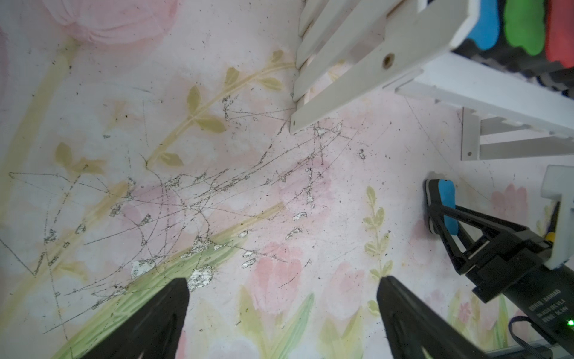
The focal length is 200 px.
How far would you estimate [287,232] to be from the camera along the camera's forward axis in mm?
228

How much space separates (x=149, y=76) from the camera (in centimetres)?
18.9

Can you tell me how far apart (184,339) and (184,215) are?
11.2 cm

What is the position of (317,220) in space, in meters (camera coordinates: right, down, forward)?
(0.040, 0.051, 0.240)

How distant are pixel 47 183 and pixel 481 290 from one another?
41.5 centimetres

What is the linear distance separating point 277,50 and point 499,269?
31.2 centimetres

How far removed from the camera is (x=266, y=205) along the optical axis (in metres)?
0.222

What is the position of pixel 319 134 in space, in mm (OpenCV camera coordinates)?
(44, -45, 242)

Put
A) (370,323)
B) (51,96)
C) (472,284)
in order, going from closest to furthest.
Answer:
(51,96), (370,323), (472,284)

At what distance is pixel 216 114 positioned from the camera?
0.207 metres

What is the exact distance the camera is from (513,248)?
19.7cm

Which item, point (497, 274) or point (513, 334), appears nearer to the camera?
point (497, 274)

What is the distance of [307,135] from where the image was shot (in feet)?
0.779

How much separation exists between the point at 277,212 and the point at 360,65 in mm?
155

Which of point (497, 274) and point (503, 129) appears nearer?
point (497, 274)

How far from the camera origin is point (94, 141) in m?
0.176

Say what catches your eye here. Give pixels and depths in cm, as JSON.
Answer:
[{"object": "pink floral mat", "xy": [217, 186], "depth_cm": 20.7}]

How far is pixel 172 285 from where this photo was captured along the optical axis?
3.41 inches
